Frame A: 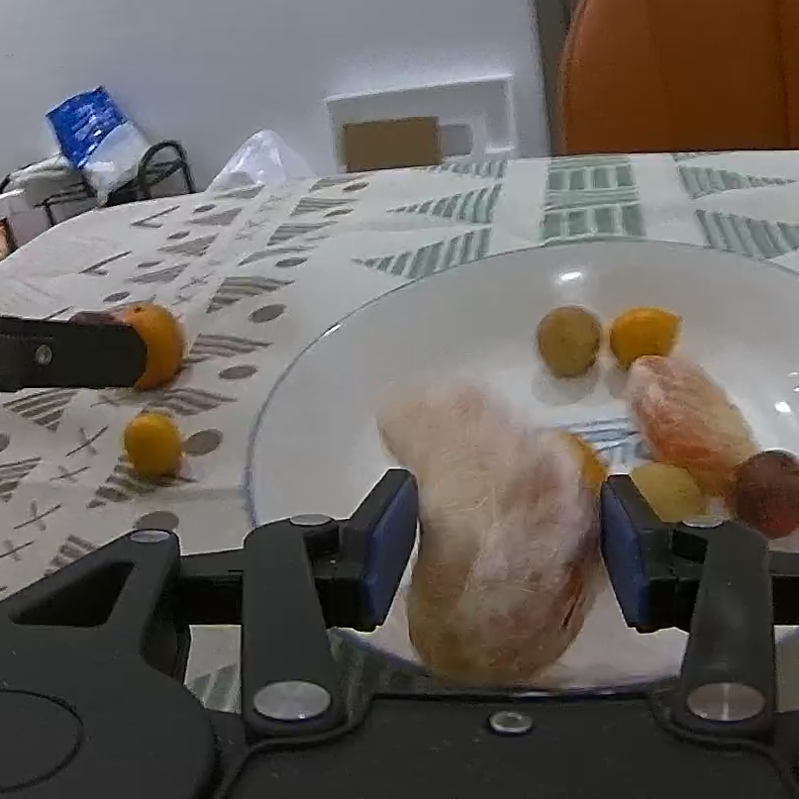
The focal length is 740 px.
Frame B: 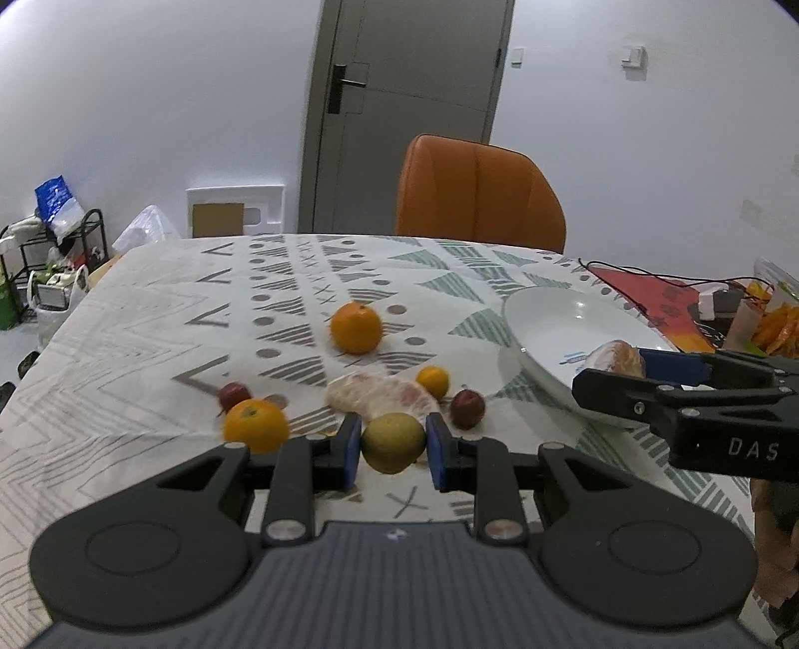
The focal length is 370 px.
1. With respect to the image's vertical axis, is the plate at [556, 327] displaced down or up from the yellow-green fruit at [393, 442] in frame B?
up
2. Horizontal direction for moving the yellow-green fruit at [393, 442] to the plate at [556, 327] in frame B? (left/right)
right
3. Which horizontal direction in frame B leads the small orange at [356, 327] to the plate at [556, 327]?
right
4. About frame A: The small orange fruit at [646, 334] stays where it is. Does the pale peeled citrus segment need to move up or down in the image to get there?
up
